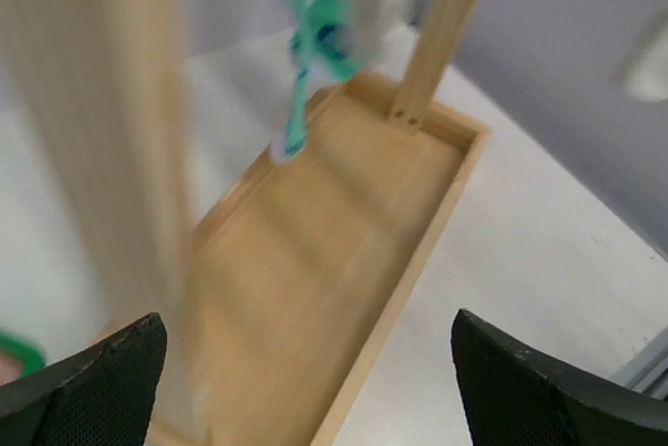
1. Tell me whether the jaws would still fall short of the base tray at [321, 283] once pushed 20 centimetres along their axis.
yep
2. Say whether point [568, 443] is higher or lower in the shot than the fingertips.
lower
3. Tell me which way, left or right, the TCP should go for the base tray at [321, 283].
right
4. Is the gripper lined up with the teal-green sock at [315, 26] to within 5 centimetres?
nope
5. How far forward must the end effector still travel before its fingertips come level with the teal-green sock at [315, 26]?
17 inches
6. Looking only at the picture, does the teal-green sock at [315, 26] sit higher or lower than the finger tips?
higher
